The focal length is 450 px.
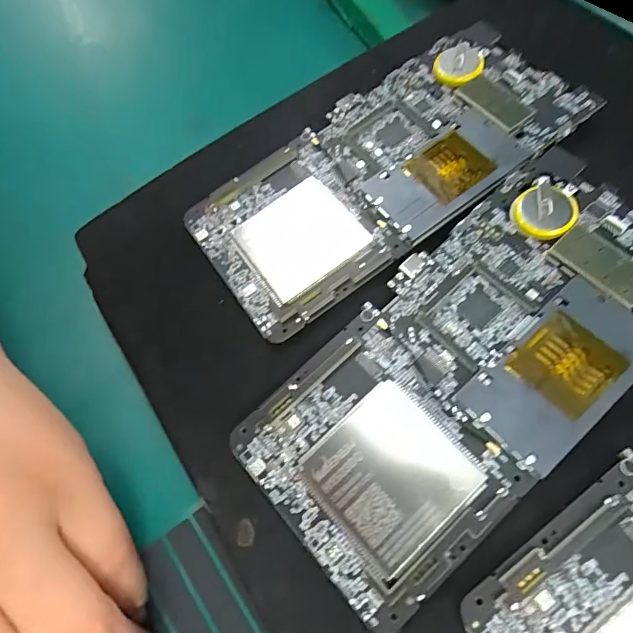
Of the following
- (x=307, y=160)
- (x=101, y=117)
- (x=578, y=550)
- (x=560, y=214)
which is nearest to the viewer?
(x=578, y=550)

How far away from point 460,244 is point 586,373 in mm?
57

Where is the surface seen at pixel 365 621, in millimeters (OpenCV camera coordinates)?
(13, 83, 123)

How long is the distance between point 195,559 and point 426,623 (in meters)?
0.09

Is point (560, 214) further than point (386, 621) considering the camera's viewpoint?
Yes

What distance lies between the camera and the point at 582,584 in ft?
0.39

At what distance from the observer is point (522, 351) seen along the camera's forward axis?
0.457ft

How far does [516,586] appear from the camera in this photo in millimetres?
121

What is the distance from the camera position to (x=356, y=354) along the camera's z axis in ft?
0.49

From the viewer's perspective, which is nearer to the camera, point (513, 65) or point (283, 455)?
point (283, 455)

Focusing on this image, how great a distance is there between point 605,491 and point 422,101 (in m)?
0.15

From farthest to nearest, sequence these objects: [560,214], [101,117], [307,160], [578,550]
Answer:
[101,117], [307,160], [560,214], [578,550]

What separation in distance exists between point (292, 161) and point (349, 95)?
0.127 feet

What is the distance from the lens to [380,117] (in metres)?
0.19

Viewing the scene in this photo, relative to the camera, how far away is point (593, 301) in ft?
0.46

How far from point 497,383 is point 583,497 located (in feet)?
0.12

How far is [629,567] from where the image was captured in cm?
11.8

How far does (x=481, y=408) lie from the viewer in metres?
0.13

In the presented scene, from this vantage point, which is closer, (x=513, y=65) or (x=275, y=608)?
(x=275, y=608)

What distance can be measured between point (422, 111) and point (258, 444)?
0.477 feet

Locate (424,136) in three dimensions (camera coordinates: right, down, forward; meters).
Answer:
(0.043, -0.072, 0.179)

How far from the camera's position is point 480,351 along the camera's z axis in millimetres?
144

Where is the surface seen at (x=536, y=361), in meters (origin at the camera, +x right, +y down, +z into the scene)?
(0.067, 0.014, 0.137)
